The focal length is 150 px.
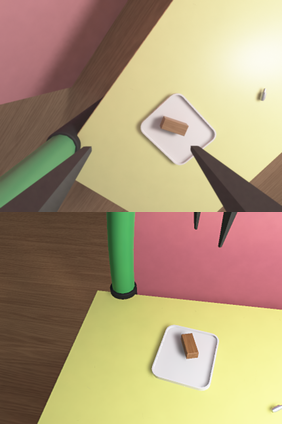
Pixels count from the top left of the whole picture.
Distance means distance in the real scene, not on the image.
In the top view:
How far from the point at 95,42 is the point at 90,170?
0.772 meters

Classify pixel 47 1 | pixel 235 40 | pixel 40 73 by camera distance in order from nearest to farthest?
1. pixel 235 40
2. pixel 47 1
3. pixel 40 73

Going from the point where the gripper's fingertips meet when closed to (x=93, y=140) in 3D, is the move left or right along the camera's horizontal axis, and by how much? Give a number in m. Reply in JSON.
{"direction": "left", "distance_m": 0.136}

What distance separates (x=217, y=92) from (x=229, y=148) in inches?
6.96

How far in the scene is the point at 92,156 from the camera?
43.1 cm

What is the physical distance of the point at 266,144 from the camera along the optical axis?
428mm

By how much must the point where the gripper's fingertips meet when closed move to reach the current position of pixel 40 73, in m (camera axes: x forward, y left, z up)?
(0.485, 0.422, 0.174)

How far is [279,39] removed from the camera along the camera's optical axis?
36.1cm

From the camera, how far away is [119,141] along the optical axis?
1.380 feet

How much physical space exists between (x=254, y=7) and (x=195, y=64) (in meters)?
0.180

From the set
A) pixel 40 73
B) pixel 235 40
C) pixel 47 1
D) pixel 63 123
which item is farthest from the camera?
pixel 63 123

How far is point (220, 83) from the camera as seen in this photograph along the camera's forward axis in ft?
1.263

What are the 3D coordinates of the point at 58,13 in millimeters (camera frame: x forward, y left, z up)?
(478, 273, 305)

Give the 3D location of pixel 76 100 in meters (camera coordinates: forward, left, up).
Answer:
(1.087, 0.485, 0.037)

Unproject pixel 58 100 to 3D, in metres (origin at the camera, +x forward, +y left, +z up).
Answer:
(1.085, 0.613, 0.040)

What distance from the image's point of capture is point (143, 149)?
42.8cm

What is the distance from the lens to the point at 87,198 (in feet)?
4.249

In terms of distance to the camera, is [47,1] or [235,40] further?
[47,1]

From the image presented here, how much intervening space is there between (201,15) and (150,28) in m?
0.705

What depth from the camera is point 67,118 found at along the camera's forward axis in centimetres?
111.9

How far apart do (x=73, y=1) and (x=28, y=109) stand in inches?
36.98

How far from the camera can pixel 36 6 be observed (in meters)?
0.391

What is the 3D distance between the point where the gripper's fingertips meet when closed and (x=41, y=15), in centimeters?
51.7

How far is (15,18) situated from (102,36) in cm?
63.9

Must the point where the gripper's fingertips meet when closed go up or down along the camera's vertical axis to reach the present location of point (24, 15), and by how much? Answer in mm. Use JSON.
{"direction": "up", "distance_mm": 272}

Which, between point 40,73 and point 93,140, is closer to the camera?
point 93,140
